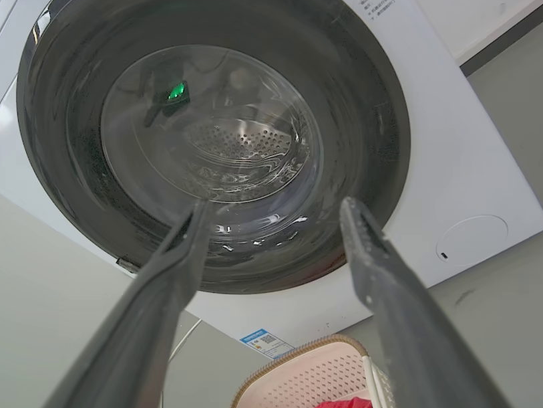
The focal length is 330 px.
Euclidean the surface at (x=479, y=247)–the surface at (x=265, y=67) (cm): 44.7
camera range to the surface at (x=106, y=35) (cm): 34.2
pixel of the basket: (x=306, y=374)
